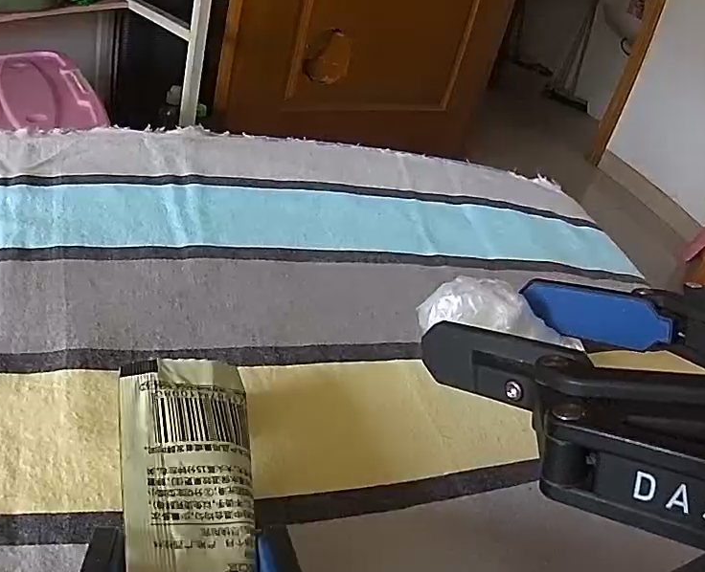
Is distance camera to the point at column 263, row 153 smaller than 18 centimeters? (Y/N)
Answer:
N
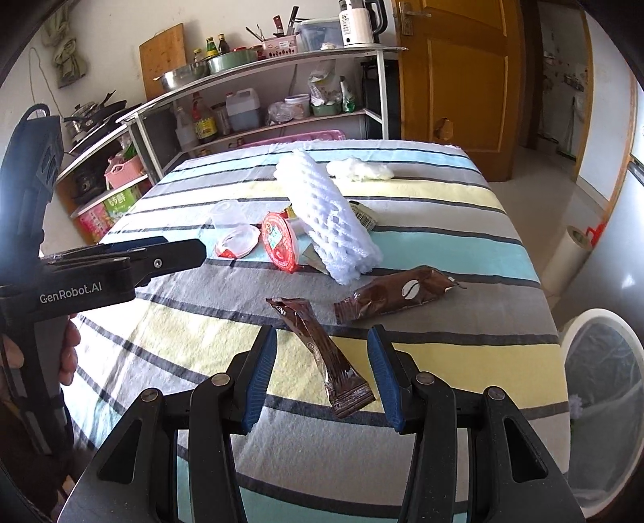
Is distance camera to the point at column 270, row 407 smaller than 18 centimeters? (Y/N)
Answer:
Y
